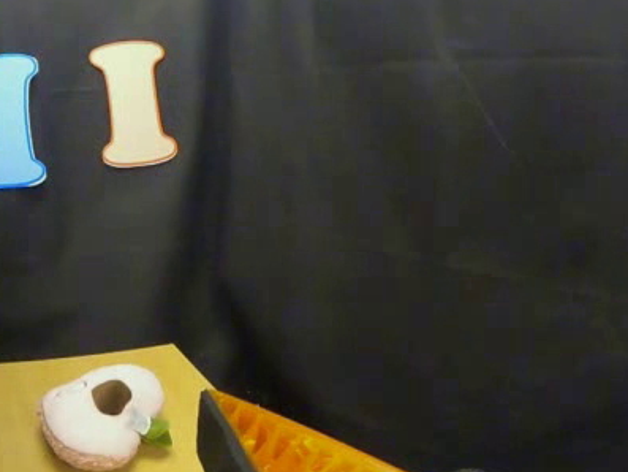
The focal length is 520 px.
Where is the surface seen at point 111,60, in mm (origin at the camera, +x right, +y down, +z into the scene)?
(-407, -421, 942)

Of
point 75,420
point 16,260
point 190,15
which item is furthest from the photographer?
point 190,15

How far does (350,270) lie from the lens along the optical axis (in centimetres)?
95.9

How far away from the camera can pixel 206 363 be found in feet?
3.693

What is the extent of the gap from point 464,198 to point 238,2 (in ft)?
2.412

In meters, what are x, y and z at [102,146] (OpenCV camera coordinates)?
(-0.421, -0.205, 0.934)

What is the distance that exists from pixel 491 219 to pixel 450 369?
28.3 centimetres

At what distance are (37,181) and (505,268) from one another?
0.857 meters

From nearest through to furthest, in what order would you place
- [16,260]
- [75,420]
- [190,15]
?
[75,420] → [16,260] → [190,15]

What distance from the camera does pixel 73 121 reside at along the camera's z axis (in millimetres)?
896

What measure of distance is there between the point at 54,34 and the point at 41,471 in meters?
0.934

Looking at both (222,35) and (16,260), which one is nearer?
(16,260)

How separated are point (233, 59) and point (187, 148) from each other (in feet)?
0.871

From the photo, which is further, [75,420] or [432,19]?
[432,19]

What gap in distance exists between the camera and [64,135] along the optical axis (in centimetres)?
88.4

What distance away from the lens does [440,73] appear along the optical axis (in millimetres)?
865

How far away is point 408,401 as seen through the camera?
0.885 metres

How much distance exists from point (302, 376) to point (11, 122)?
81.4 centimetres

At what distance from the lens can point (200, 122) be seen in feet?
3.510

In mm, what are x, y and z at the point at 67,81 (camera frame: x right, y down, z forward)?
(-484, -358, 887)

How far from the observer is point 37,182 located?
83.1 cm

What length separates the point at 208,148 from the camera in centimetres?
108.7

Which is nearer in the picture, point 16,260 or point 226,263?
point 16,260
